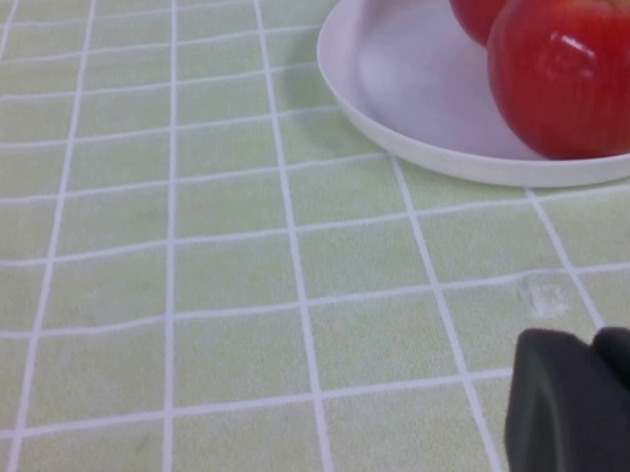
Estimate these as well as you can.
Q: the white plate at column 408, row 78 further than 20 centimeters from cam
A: yes
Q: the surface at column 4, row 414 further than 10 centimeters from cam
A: yes
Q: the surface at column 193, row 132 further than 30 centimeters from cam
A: yes
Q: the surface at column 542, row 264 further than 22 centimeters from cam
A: yes
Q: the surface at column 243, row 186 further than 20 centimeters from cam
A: yes
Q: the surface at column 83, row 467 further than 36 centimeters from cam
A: no
